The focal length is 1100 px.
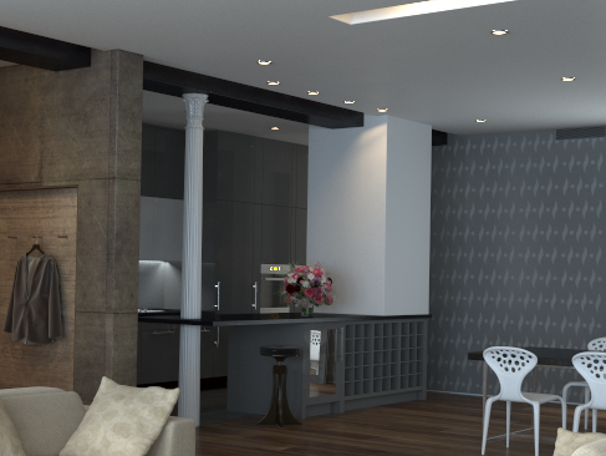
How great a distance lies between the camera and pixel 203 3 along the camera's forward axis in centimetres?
683

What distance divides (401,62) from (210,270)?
4.76 m

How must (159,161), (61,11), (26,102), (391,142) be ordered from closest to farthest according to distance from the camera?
(61,11) < (26,102) < (391,142) < (159,161)

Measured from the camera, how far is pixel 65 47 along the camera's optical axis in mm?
8205

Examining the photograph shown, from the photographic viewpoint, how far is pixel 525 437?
30.6 ft

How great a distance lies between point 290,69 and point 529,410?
4605 millimetres

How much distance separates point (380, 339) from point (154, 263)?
3.07 metres

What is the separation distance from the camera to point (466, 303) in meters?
12.8

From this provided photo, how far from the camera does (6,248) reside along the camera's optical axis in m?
9.06

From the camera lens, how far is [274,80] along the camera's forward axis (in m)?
9.49

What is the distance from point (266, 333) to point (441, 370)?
3.22 metres

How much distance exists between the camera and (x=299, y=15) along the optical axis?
7.13 metres

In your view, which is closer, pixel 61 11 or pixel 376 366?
pixel 61 11

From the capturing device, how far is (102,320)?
8225 millimetres

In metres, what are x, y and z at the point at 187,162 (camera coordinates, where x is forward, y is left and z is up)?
(9.63, 1.01, 0.57)

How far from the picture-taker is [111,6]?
6.95 m

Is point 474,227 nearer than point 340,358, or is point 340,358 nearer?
point 340,358

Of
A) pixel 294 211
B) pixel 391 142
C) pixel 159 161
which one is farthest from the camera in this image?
pixel 294 211

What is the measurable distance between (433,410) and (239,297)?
2.97 metres

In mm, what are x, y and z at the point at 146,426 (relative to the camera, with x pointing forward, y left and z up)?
(5419, 777, -983)

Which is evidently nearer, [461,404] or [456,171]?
[461,404]

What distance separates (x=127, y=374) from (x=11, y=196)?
1903 millimetres

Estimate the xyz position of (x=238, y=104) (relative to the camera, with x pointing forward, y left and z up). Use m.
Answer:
(10.15, 0.60, 1.14)
